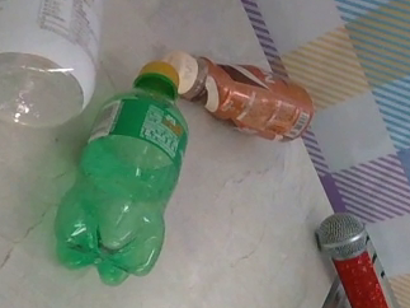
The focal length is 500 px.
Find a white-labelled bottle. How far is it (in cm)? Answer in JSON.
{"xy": [36, 15], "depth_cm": 23.5}
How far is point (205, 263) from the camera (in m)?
0.398
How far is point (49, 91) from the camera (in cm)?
25.2
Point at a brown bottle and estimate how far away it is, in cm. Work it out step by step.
Position in the image: (256, 97)
Edges: (223, 122), (247, 65)
Apparent size = √((247 − 223)² + (122 − 65)²) = 62 px
Actual size ≈ 5.2 cm
Depth = focal length × actual size / apparent size = 500 × 5.2 / 62 = 41.9 cm
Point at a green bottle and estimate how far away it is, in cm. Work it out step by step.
Position in the image: (123, 186)
Edges: (80, 156), (178, 181)
Apparent size = √((178 − 80)² + (181 − 156)²) = 101 px
Actual size ≈ 5.9 cm
Depth = focal length × actual size / apparent size = 500 × 5.9 / 101 = 29.2 cm
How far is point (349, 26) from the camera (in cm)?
60.4
